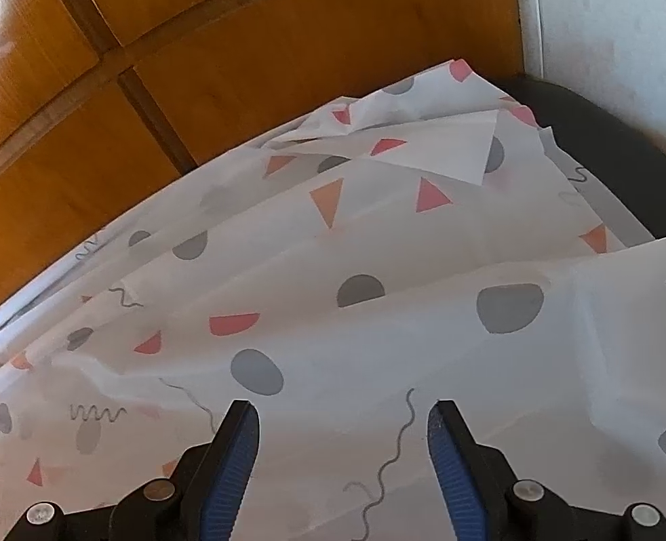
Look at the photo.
Input: Depth of pixel (245, 458) from the viewer? In millimeters, please. Reply in plain English.
Output: Its depth is about 100 mm.
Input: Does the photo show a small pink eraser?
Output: Nope.
Input: Pixel (128, 470) or the patterned tablecloth at (384, 312), farther from camera? Reply in plain English.
Output: Pixel (128, 470), I'd say.
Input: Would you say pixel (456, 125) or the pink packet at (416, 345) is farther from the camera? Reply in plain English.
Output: This photo doesn't show any pink packet.
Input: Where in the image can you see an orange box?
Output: I can't answer that: there isn't an orange box in the photo.
